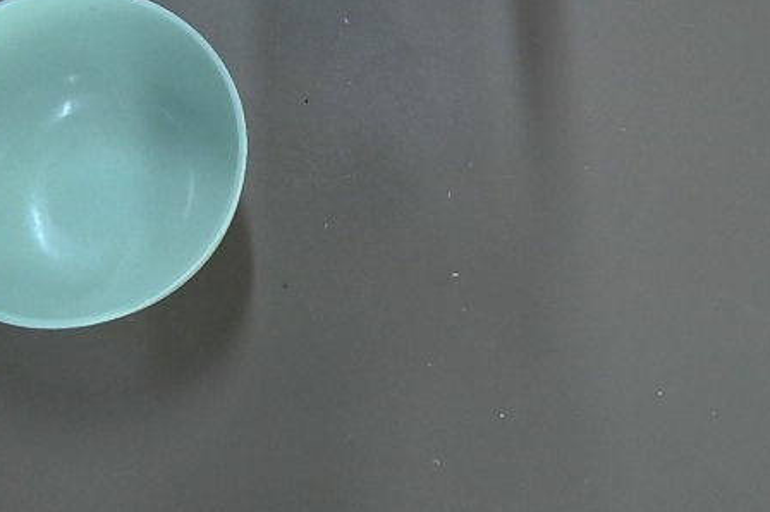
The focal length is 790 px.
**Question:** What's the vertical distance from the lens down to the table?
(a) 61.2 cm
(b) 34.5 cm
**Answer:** b

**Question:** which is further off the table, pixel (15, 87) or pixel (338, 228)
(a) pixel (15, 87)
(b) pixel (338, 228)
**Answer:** a

